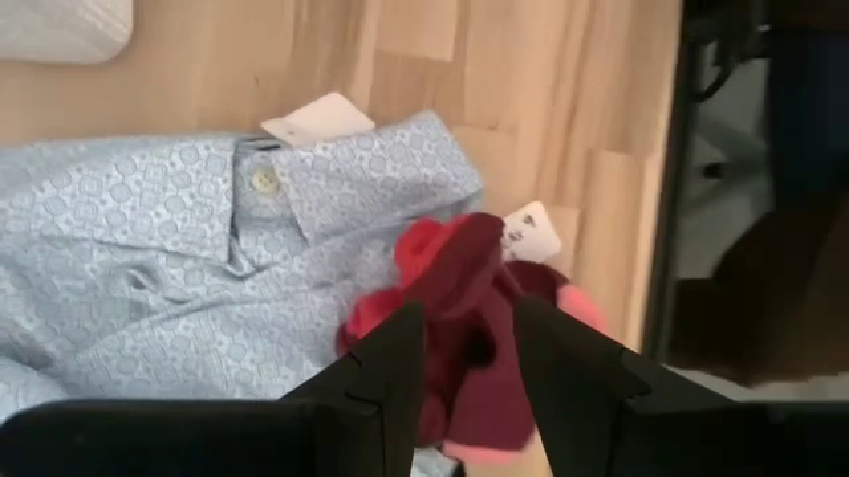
Input: In the picture, is the white tag at (532, 237) further left or further right than the light-blue shirt at (171, 252)?
Output: right
Input: If we drive the gripper forward 6 cm, do the fingertips go past the point where they'd be even with the white tag at (532, 237)?
Output: no
Input: Tell me whether the light-blue shirt at (171, 252) has to head closer to the camera or farther from the camera to reach the white tag at (532, 237).
Output: farther
